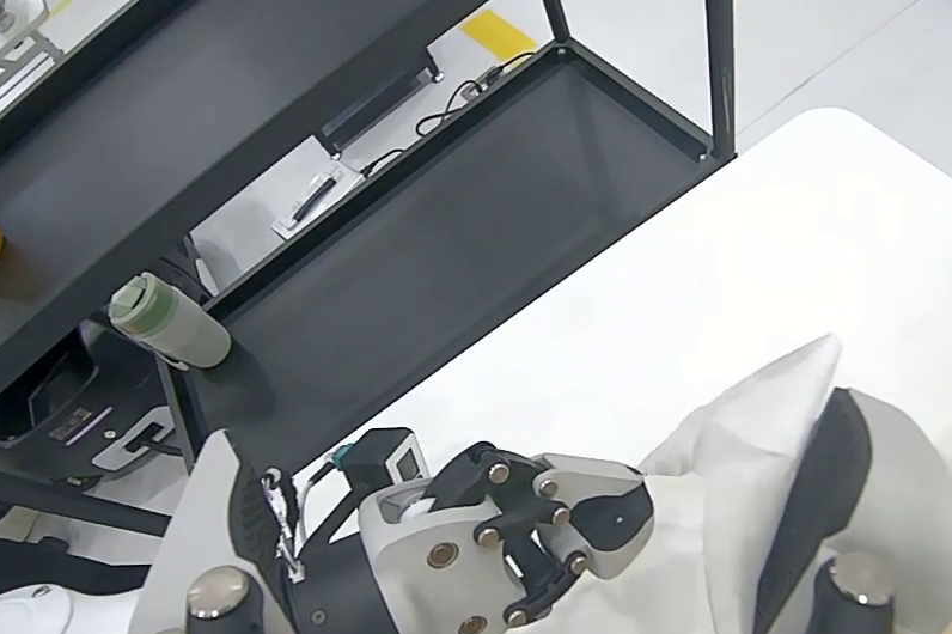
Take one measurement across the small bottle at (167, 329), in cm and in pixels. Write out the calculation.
Real size: about 7.6 cm
Edges: (155, 350), (187, 296)
Size in the image = sqrt((187 - 155)^2 + (350 - 296)^2) = 63 px
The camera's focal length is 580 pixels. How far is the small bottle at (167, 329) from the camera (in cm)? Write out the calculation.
Distance = focal length * real size / size in the image = 580 * 7.6 / 63 = 70.0 cm
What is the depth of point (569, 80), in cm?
82.8
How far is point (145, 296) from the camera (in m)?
0.660
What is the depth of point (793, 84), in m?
1.194
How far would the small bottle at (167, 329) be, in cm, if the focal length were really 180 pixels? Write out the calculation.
Distance = focal length * real size / size in the image = 180 * 7.6 / 63 = 21.7 cm
